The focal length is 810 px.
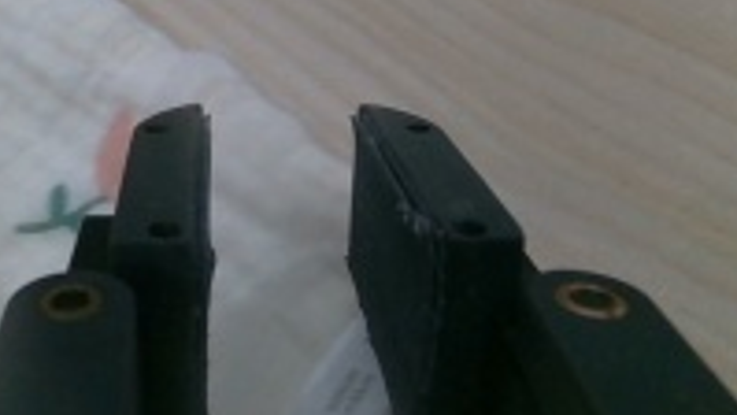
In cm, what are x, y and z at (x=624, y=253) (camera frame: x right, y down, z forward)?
(3.7, 0.6, 13.1)

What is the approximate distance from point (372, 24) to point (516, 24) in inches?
0.98

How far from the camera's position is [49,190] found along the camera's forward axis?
0.423 feet

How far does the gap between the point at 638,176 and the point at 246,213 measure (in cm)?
6.2

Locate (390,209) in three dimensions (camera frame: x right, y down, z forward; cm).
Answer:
(0.2, 0.0, 8.5)

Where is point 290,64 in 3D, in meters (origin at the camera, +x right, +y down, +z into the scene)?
(-0.014, -0.025, 0.141)

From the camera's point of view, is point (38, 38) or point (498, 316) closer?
point (498, 316)

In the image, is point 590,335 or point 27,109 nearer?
point 590,335

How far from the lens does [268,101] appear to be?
13.8cm

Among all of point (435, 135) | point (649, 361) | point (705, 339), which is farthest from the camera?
point (705, 339)

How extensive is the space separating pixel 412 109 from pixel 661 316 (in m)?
0.073

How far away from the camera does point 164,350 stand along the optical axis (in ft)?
0.247

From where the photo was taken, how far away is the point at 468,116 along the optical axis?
0.139 m

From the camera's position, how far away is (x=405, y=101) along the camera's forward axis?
14.0 centimetres

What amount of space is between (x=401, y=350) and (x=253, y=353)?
4.3 centimetres

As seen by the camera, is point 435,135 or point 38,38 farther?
point 38,38

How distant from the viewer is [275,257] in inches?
5.01

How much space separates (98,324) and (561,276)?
4.1 centimetres

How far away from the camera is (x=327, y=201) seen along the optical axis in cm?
13.1

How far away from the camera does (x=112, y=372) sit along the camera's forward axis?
6.1 cm

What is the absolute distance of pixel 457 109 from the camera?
13.9 cm

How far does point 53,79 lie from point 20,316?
8.3 cm

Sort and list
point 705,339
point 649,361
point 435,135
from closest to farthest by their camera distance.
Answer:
point 649,361 < point 435,135 < point 705,339
